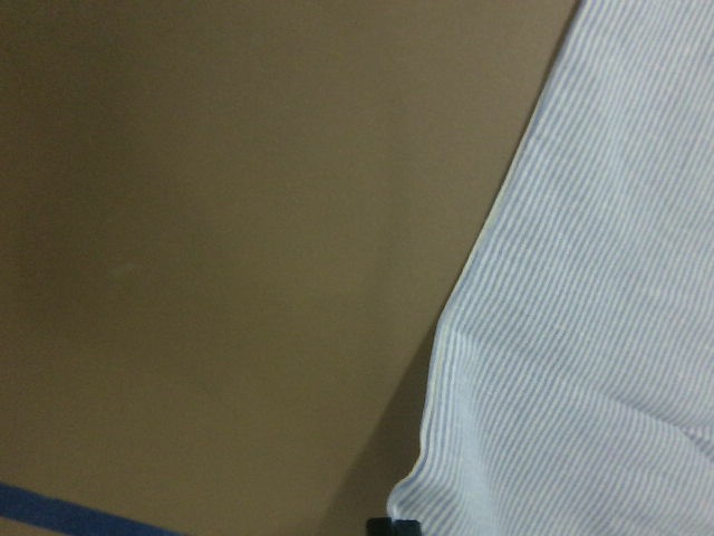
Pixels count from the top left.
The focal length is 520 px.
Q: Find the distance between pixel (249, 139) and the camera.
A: I'd say 15.6 cm.
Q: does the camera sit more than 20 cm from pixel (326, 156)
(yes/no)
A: no
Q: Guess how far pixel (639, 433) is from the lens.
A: Depth: 18.3 cm.
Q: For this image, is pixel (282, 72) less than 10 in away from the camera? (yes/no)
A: yes
